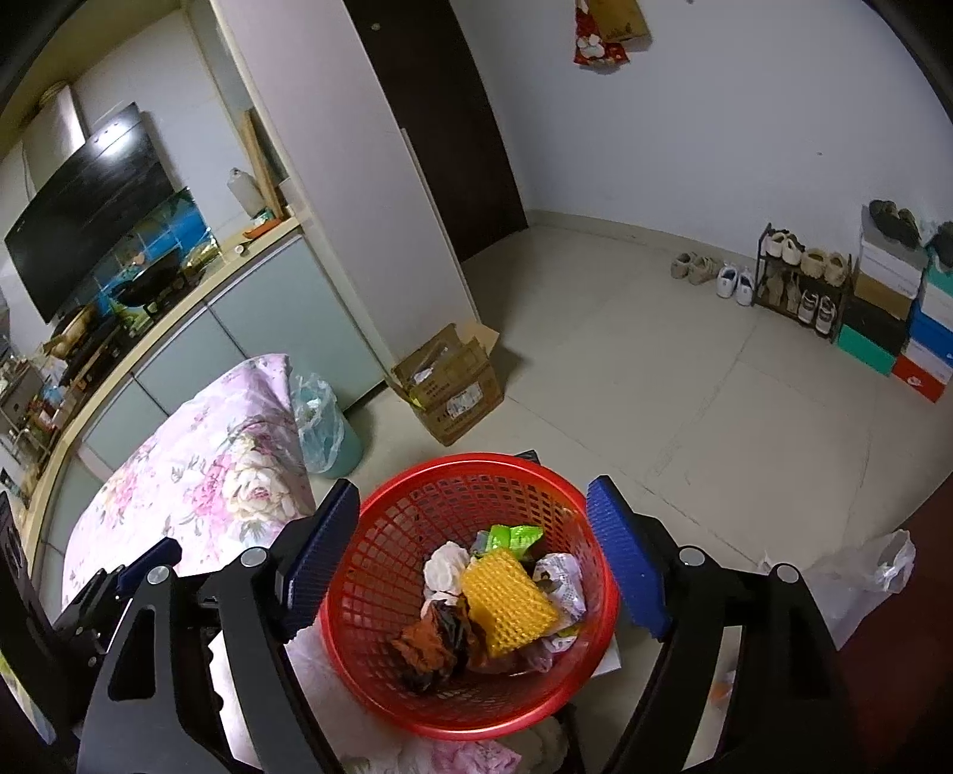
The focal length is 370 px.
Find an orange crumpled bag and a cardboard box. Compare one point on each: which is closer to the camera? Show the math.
Orange crumpled bag: pixel (426, 643), depth ≈ 22.5 cm
Cardboard box: pixel (456, 387), depth ≈ 108.1 cm
Compare the depths: 22.5 < 108.1
Closer: orange crumpled bag
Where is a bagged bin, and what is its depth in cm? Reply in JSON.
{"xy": [322, 423], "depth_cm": 106.7}
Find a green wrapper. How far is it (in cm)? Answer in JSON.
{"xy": [513, 536], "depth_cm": 29.4}
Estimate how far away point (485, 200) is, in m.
2.004
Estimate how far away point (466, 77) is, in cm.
150.8
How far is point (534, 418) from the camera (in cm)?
113.7
